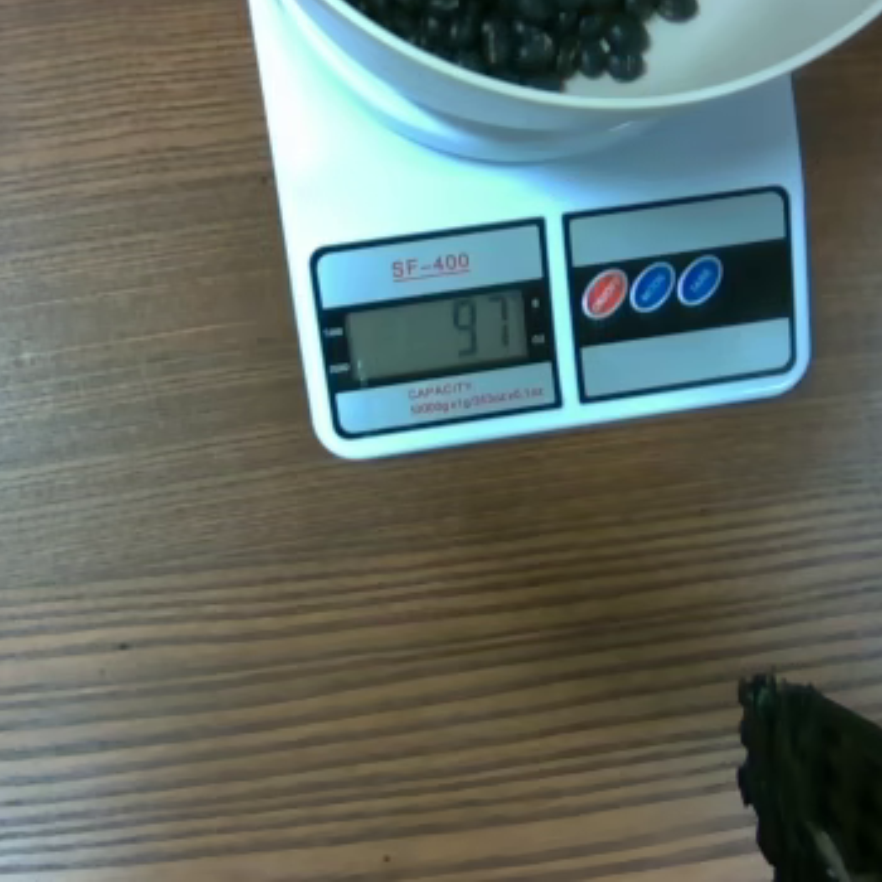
By my estimate, the display is 238 mm from the camera.
The approach depth from the fingertips to the white bowl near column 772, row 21 is about 140 mm.
For alignment with the scale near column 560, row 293, the direction of travel is right.
Lining the jaws up with the white bowl requires a translation of 91 mm to the right and 75 mm up.
In the wrist camera image, the vertical offset of the scale from the gripper's pointing line is 3 mm up.
To be level with the scale, the gripper must still advance 161 mm.
